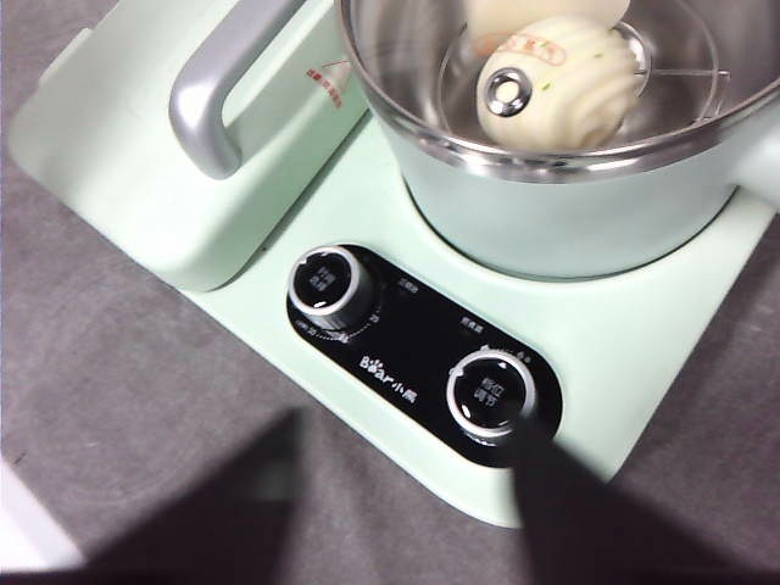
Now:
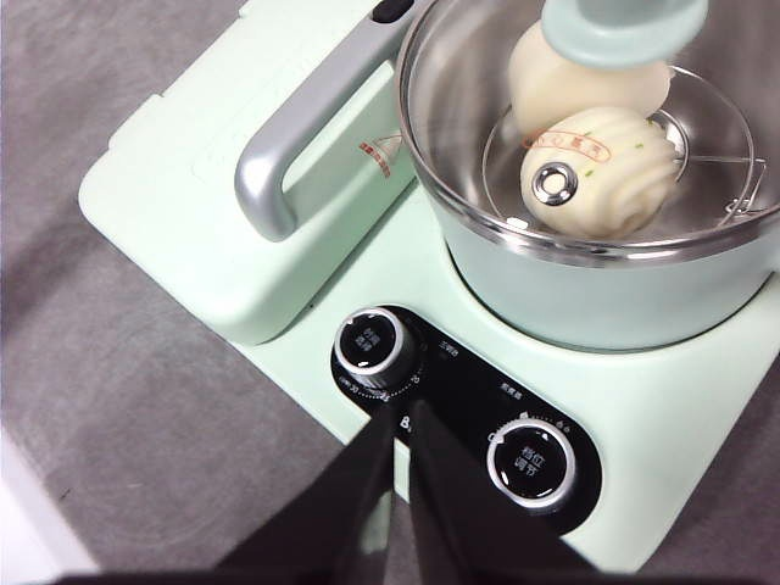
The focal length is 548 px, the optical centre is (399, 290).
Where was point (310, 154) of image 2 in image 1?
[252, 82]
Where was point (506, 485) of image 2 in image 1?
[466, 417]
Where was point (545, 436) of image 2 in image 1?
[505, 367]
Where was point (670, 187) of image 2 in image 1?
[632, 101]
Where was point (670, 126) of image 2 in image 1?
[632, 38]
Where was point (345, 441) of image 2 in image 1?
[307, 388]
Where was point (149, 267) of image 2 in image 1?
[86, 213]
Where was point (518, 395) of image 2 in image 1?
[479, 328]
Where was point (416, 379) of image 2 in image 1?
[375, 318]
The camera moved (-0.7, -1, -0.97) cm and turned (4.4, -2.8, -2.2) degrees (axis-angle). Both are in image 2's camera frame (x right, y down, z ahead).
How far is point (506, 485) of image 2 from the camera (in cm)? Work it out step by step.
Same point in image 1: (466, 417)
Lens distortion: small
Corrected for the turn = (466, 417) rotated by (-4.4, 2.8, 2.2) degrees = (489, 466)
Parallax in y = 466 - 485 = -19 px
Pixels from centre = 466 - 290 = 176 px
Depth = (focal length · move down - pixels from centre · move ahead) / parallax = (548 · (-1) - 176 · (-0.97)) / (-19) = (-548 - (-170.72)) / (-19) = -377.28 / (-19) = 19.9 cm
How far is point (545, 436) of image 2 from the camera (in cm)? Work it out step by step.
Same point in image 1: (505, 367)
Lens distortion: small
Corrected for the turn = (505, 367) rotated by (-4.4, 2.8, 2.2) degrees = (531, 416)
Parallax in y = 416 - 436 = -20 px
Pixels from centre = 416 - 290 = 126 px
Depth = (focal length · move down - pixels from centre · move ahead) / parallax = (548 · (-1) - 126 · (-0.97)) / (-20) = (-548 - (-122.22)) / (-20) = -425.78 / (-20) = 21.3 cm
